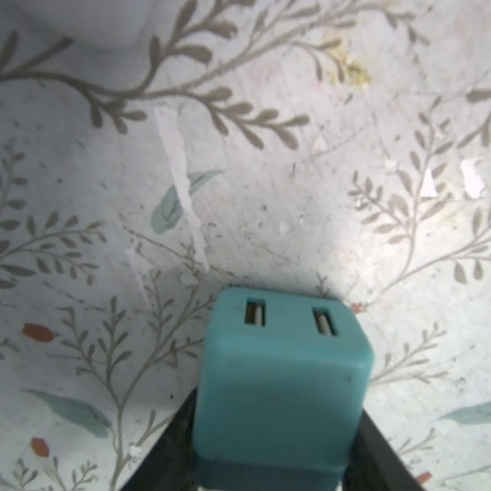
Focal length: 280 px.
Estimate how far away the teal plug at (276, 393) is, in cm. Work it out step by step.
Physical size ≈ 3.9 cm
Edges: (199, 384), (362, 404)
Size in the image = √((362 − 199)² + (404 − 384)²) = 164 px
Distance = focal length × physical size / size in the image = 280 × 3.9 / 164 = 6.7 cm
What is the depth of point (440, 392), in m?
0.098
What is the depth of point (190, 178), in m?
0.073
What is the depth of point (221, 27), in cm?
6.2
